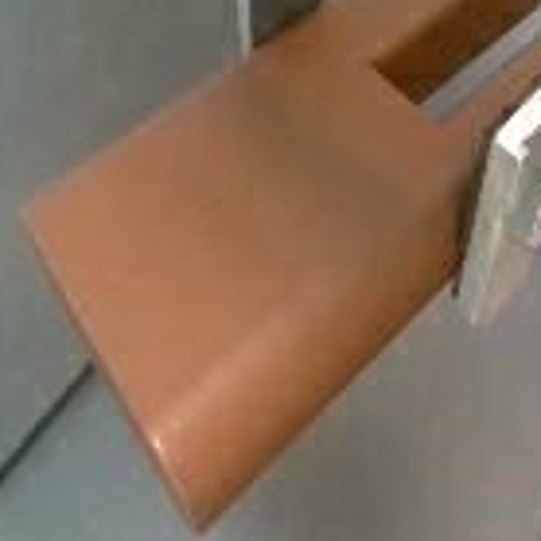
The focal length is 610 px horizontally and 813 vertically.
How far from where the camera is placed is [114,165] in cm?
14.4

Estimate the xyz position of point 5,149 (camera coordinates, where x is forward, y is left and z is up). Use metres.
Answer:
(0.286, 0.117, 0.040)

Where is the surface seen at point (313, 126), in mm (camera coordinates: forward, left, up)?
(144, -10, 25)

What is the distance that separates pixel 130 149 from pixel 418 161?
0.218ft

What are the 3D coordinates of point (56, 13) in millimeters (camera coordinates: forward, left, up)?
(297, 98, 89)

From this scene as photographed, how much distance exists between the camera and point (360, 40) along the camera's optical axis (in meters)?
0.16

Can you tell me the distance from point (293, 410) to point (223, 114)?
0.06 meters

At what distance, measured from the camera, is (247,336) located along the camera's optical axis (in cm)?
11.6

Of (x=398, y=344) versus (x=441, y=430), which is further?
(x=398, y=344)

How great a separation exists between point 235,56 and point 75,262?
0.23 metres

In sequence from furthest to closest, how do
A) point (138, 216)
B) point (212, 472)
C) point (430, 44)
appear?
point (430, 44), point (138, 216), point (212, 472)

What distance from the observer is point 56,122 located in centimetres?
29.7

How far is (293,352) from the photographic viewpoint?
0.12 meters

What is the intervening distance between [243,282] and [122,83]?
0.21 meters

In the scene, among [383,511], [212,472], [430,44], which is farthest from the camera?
[383,511]

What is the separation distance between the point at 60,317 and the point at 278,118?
0.18 metres

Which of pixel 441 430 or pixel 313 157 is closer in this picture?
pixel 313 157

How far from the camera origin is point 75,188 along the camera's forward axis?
0.464 feet

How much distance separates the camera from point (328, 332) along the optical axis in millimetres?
121

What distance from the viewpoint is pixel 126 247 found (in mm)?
131

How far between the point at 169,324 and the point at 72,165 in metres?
0.20

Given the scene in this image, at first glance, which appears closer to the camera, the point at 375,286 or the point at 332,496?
the point at 375,286

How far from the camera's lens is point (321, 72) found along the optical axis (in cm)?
15.5
